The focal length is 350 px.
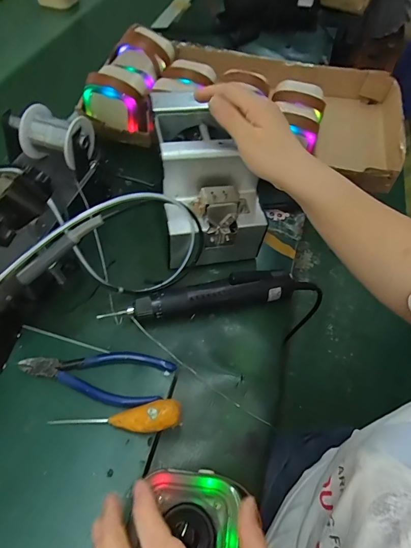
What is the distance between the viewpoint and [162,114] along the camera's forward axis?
42.3cm

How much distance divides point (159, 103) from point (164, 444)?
0.391 meters

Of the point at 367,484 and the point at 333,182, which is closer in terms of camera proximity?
the point at 367,484

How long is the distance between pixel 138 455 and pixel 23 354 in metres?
0.160

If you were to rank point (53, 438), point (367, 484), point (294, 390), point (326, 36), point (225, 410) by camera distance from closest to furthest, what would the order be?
point (367, 484), point (53, 438), point (225, 410), point (326, 36), point (294, 390)

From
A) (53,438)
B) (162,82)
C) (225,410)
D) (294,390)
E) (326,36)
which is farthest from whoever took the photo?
(294,390)

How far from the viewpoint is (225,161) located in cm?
42.3

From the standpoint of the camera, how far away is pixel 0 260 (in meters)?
0.393

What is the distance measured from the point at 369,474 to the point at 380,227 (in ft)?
0.779

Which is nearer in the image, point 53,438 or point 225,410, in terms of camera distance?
point 53,438

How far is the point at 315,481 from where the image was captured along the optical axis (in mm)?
394

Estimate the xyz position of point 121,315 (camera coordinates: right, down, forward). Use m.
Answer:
(-0.099, 0.049, 0.412)

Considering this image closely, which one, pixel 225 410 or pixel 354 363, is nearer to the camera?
pixel 225 410

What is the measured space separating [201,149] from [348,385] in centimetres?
101.4

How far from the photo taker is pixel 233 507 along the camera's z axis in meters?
0.277

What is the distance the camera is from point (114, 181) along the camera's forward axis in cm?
54.2

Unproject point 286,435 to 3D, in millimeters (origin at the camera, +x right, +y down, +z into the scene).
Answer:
(118, 235, 509)

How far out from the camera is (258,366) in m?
0.416

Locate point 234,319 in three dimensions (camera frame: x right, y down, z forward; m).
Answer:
(0.037, 0.057, 0.439)

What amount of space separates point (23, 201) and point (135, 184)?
273 millimetres

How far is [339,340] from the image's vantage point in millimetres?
1225

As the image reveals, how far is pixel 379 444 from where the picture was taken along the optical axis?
0.264m

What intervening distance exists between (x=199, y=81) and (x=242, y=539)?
594 millimetres
